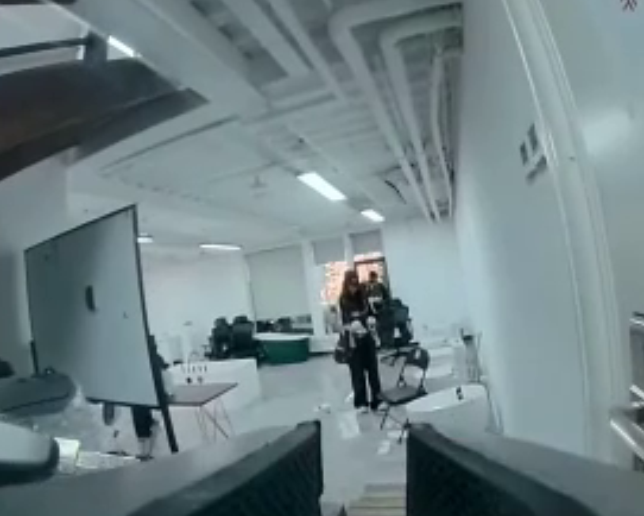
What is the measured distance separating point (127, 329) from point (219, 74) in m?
1.30

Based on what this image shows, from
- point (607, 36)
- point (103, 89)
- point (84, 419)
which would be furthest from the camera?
point (103, 89)

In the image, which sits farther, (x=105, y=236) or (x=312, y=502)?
(x=105, y=236)

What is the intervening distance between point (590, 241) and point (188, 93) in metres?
2.15

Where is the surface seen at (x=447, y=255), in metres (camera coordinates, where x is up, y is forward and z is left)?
(0.027, 4.540, -1.656)

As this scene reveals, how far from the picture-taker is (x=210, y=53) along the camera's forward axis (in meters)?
1.52

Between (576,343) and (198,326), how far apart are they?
5.10 metres

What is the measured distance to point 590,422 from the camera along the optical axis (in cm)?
50.9

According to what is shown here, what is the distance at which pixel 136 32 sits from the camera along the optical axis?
1.27 m

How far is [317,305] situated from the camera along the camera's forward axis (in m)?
4.97

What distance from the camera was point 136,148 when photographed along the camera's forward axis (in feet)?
7.68

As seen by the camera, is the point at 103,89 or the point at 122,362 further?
the point at 122,362

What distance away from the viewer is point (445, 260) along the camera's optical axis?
454.9cm

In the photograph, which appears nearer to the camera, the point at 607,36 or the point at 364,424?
the point at 607,36

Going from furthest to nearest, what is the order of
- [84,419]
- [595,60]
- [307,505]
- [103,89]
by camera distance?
[103,89] → [84,419] → [595,60] → [307,505]

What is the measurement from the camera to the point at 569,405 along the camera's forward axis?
69.2 cm

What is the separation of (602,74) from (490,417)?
9.562 feet

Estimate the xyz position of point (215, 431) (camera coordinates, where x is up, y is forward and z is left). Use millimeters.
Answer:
(-1637, 3196, 1033)

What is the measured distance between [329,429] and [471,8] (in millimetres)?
3727

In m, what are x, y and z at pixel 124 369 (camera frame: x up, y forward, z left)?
(-0.520, 1.561, 0.928)

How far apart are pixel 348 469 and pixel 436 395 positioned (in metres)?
0.96

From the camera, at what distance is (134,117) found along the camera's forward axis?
2.14m

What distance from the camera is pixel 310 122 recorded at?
2732mm
